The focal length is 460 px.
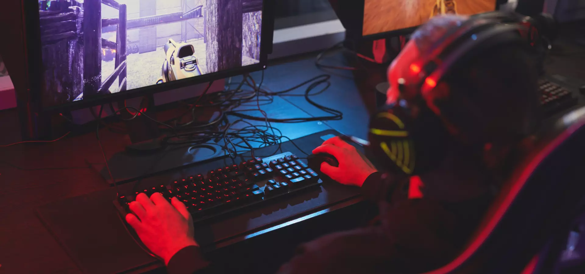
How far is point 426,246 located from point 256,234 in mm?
338

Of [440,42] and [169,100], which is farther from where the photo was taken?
[169,100]

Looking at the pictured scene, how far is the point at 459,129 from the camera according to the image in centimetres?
56

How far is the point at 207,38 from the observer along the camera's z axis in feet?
3.70

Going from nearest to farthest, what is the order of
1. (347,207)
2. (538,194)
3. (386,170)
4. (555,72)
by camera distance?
(538,194) → (386,170) → (347,207) → (555,72)

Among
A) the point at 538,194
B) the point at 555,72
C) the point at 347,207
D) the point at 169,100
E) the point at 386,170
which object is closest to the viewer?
the point at 538,194

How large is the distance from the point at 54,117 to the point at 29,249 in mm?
495

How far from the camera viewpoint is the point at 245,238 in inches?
32.7

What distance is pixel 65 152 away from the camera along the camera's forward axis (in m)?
1.13

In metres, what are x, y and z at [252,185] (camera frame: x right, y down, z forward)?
(-0.08, 0.10, 0.95)

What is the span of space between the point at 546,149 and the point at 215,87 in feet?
3.52

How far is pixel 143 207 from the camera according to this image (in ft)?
2.81

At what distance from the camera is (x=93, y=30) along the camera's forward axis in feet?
3.08

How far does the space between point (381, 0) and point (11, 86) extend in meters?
1.12

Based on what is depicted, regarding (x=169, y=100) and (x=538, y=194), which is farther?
(x=169, y=100)

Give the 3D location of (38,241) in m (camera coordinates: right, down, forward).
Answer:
(-0.45, 0.18, 0.81)

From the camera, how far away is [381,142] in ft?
2.21

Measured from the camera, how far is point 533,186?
54cm

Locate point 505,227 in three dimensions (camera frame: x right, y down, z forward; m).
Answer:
(0.25, 0.11, 0.55)

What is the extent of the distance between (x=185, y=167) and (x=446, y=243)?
0.65 m

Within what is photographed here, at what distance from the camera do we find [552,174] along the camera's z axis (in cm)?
55

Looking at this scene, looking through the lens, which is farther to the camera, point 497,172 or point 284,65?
point 284,65

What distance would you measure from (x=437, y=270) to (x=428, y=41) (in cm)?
28
